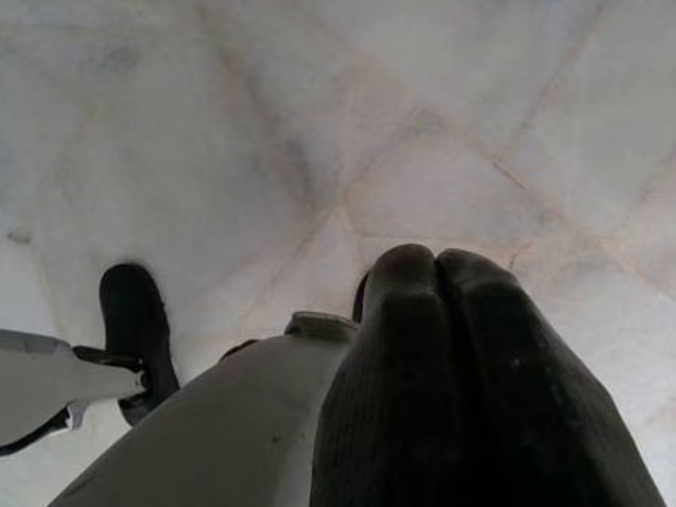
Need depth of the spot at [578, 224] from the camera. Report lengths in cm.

61.4 centimeters.

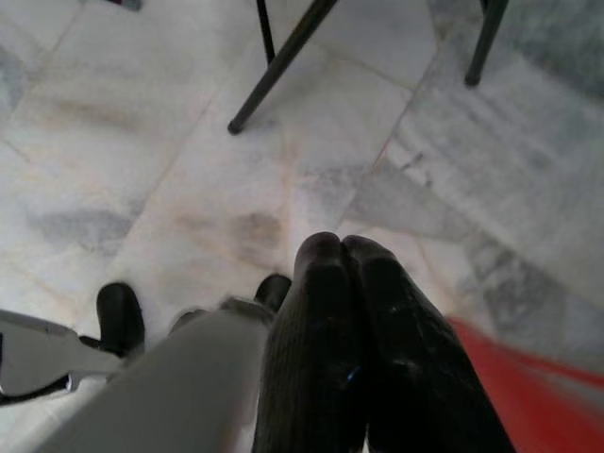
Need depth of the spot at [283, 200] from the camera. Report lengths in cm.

66.7 centimeters.

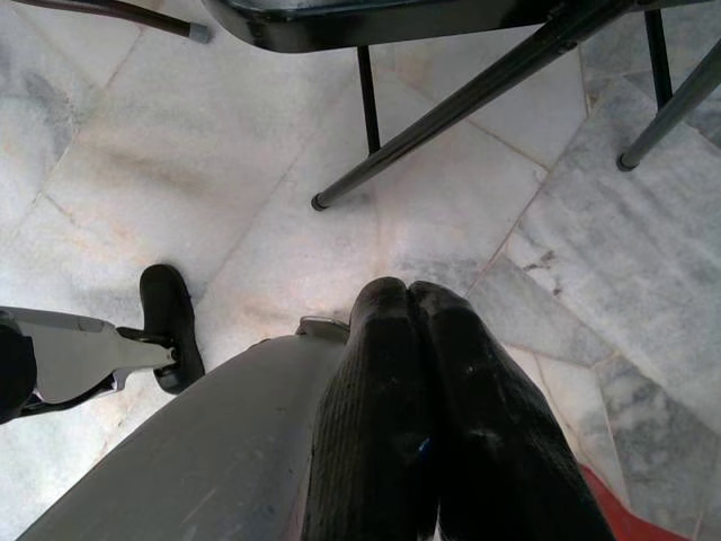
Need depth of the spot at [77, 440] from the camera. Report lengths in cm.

68.7 centimeters.

